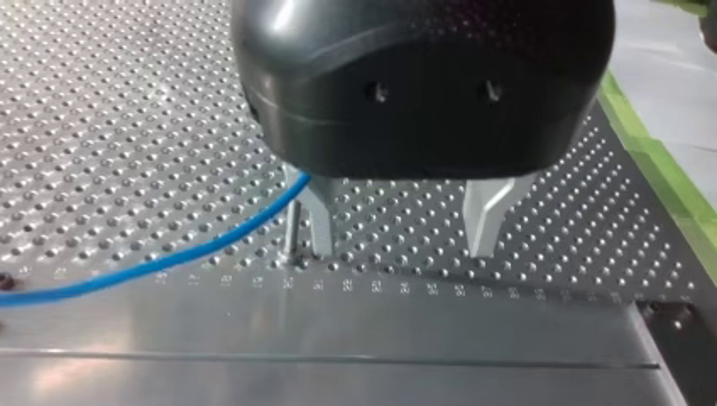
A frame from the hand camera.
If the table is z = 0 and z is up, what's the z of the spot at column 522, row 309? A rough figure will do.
It's 0 centimetres up.
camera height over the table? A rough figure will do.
The camera is at 28 centimetres.
